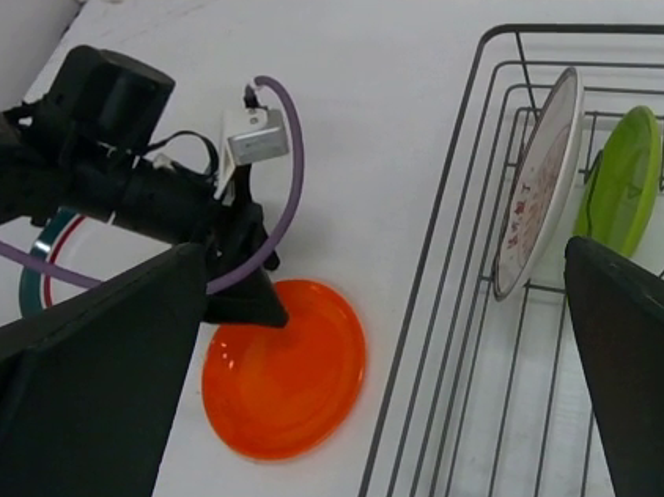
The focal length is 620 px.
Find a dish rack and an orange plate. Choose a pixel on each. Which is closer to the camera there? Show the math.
Dish rack: at (485, 455), depth ≈ 46.0 cm
Orange plate: at (282, 387), depth ≈ 52.5 cm
Comparison: 46.0 < 52.5
Closer to the camera: dish rack
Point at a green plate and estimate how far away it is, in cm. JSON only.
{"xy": [620, 191], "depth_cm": 42.8}
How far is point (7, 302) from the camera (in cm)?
66.7
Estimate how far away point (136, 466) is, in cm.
10.9
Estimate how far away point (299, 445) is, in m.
0.49
